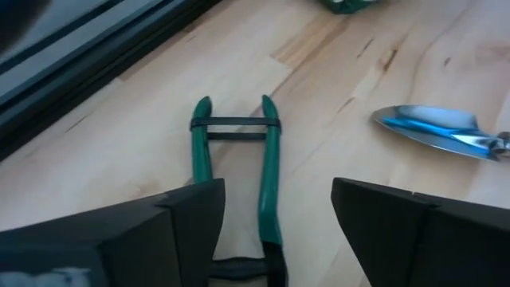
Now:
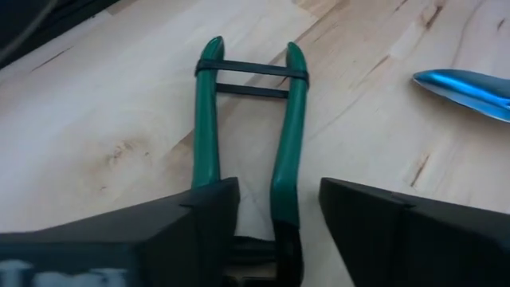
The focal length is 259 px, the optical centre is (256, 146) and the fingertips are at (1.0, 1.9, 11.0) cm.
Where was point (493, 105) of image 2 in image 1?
[439, 136]
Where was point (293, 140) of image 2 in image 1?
[272, 175]
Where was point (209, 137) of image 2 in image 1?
[205, 179]
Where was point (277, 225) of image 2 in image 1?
[265, 244]
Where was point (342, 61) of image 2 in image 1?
[314, 105]
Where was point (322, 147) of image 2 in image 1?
[299, 182]
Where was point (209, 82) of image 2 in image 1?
[201, 135]
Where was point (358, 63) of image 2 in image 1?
[327, 106]
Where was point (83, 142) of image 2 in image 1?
[108, 189]
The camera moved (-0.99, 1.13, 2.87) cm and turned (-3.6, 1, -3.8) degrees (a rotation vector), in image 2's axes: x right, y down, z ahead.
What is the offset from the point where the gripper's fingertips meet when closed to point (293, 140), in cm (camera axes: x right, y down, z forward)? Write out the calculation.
In image 1: (272, 175)
Lens distortion: small
With the camera's turn undone = (272, 175) rotated by (3.6, -1, 3.8) degrees = (266, 159)
Parallax in x = 266 - 293 = -27 px
Pixels from centre = 266 - 256 = 10 px
Depth = (focal length * move right - pixels from centre * move ahead) / parallax = (259 * (-0.99) - 10 * 2.87) / (-27) = (-256.41 - 28.7) / (-27) = -285.11 / (-27) = 10.6 cm
Right of the camera = (x - centre x) * depth / focal length = (293 - 256) * 10.6 / 259 = 1.5 cm
Down from the camera = (y - centre y) * depth / focal length = (140 - 146) * 10.6 / 259 = -0.2 cm
From the fingertips = (right, down, depth) - fingertips = (1.5, -0.2, 10.6) - (1.0, 1.9, 11.0) = (0.5, -2.1, -0.4) cm
If I closed now, would that point be between the fingertips? no
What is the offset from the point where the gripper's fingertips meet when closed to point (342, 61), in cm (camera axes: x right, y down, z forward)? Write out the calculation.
In image 1: (314, 105)
Lens distortion: small
With the camera's turn undone = (314, 105) rotated by (3.6, -1, 3.8) degrees = (313, 92)
Parallax in y = 92 - 61 = 31 px
Pixels from centre = 92 - 146 = -54 px
Depth = (focal length * move down - pixels from centre * move ahead) / parallax = (259 * 1.13 - (-54) * 2.87) / 31 = (292.67 - (-154.98)) / 31 = 447.65 / 31 = 14.4 cm
Right of the camera = (x - centre x) * depth / focal length = (342 - 256) * 14.4 / 259 = 4.8 cm
Down from the camera = (y - centre y) * depth / focal length = (61 - 146) * 14.4 / 259 = -4.7 cm
From the fingertips = (right, down, depth) - fingertips = (4.8, -4.7, 14.4) - (1.0, 1.9, 11.0) = (3.8, -6.6, 3.4) cm
If I closed now, would that point be between the fingertips? no
